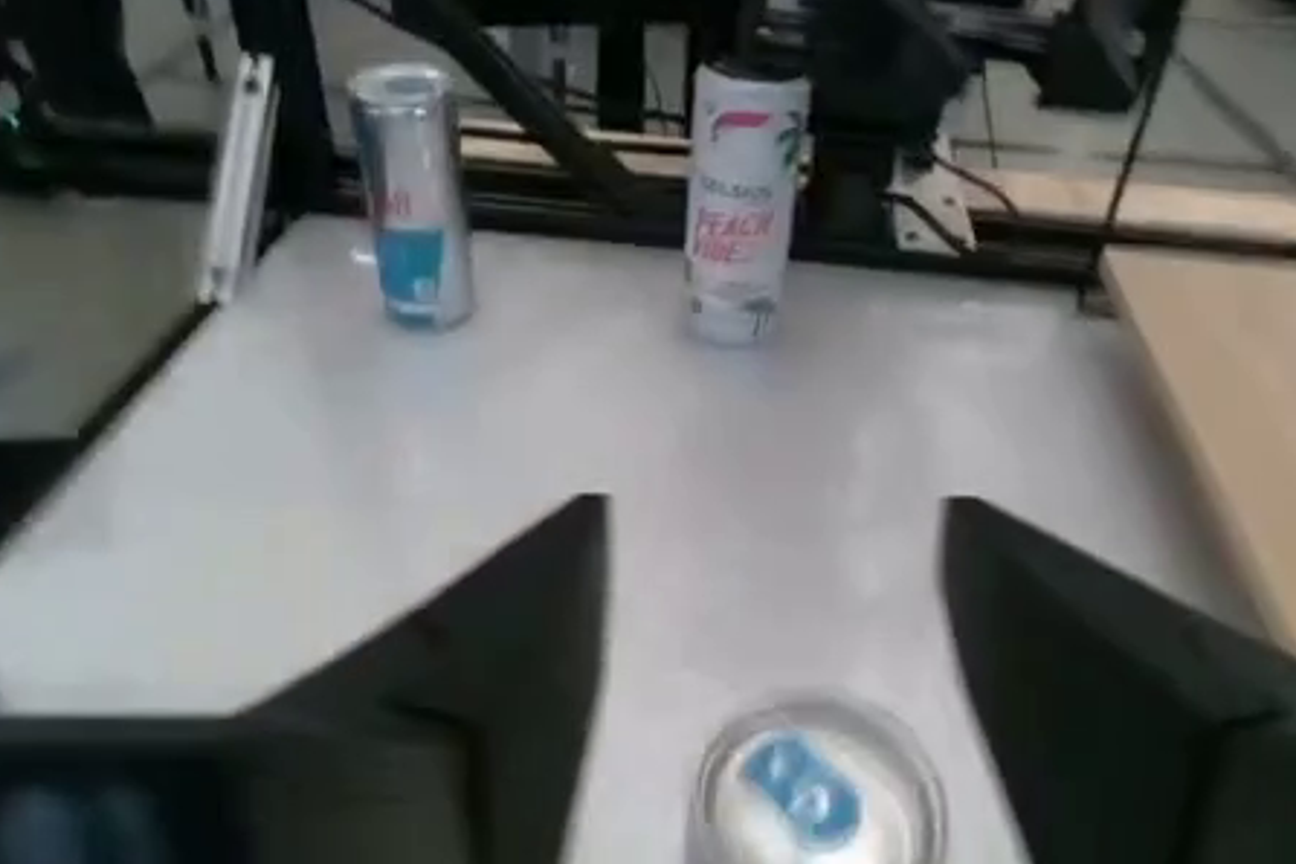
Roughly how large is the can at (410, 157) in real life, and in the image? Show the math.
True size ≈ 15.0 cm
Edge pixels: (395, 63), (439, 329)
Size in pixels = √((439 - 395)² + (329 - 63)²) = 270 px
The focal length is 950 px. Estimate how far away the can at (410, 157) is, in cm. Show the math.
Distance = focal length · true size / size in pixels = 950 · 15.0 / 270 = 52.8 cm
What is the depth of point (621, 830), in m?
0.33
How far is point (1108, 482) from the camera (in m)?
0.49
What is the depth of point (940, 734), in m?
0.36
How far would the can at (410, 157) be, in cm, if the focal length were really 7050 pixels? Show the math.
Distance = focal length · true size / size in pixels = 7050 · 15.0 / 270 = 391.7 cm
